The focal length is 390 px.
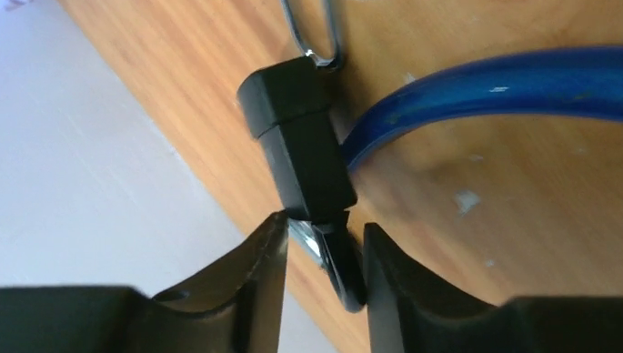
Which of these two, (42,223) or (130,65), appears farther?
(42,223)

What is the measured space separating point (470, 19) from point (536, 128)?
0.096 ft

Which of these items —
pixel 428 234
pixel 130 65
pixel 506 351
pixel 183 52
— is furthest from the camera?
pixel 130 65

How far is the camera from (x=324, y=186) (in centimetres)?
11.6

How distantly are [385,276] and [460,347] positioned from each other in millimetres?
48

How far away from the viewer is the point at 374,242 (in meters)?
0.118

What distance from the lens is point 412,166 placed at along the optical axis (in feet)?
0.446

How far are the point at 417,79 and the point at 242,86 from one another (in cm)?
5.3

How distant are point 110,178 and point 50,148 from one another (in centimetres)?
8.2

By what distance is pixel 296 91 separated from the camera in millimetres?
115

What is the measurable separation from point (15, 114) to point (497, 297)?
1.966 feet

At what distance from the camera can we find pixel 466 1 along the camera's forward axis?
82mm

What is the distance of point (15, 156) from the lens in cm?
51.0

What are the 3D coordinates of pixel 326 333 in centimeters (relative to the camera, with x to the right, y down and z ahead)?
(2.2, 21.9, 54.7)

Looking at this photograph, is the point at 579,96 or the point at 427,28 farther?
the point at 427,28

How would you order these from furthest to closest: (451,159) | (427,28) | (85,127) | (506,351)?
1. (85,127)
2. (451,159)
3. (427,28)
4. (506,351)

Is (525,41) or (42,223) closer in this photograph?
(525,41)

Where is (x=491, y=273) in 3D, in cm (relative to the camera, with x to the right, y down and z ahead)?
(6.5, 3.5, 13.8)

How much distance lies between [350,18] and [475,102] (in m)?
0.049

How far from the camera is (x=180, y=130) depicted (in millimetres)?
440

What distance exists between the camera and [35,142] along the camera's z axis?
1.705 ft

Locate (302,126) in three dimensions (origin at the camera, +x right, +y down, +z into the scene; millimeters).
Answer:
(-2, -15, 115)

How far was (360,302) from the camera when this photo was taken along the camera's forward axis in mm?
134
